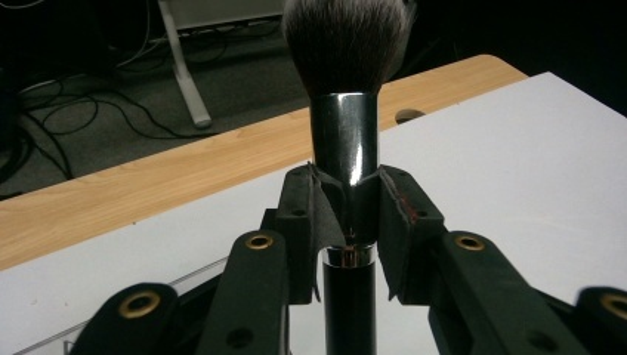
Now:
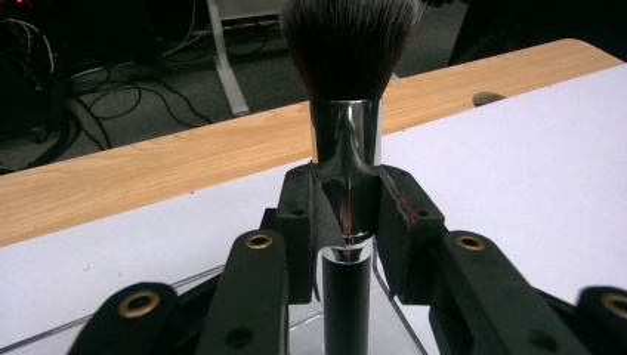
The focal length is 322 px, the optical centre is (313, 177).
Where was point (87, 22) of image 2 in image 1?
[33, 36]
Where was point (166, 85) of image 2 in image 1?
[124, 96]
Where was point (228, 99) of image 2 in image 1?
[189, 109]
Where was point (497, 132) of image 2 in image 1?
[410, 149]
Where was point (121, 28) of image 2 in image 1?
[72, 41]
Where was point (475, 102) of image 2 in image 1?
[398, 119]
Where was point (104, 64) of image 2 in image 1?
[55, 77]
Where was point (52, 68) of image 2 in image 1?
out of view
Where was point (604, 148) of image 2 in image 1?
[497, 158]
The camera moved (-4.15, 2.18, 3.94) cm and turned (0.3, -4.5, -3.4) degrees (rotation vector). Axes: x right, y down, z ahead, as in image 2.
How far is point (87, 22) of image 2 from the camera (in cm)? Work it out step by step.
Same point in image 1: (33, 36)
Lens distortion: small
Without the rotation = (33, 36) rotated by (-0.3, 4.5, 3.4) degrees = (83, 32)
Parallax in y = 32 − 22 = 10 px
Pixels from centre = 32 − 177 = -145 px
Depth = (focal length × move down − pixels from centre × move ahead) ÷ parallax = (322 × 2.18 − (-145) × 3.94) ÷ 10 = (701.96 − (-571.3)) ÷ 10 = 1273.26 ÷ 10 = 127.3 cm
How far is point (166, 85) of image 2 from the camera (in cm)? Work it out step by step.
Same point in image 1: (124, 96)
Lens distortion: small
Without the rotation = (124, 96) rotated by (-0.3, 4.5, 3.4) degrees = (162, 91)
Parallax in y = 91 − 85 = 6 px, too small to triangulate
Depth by eye ≈ 153.9 cm
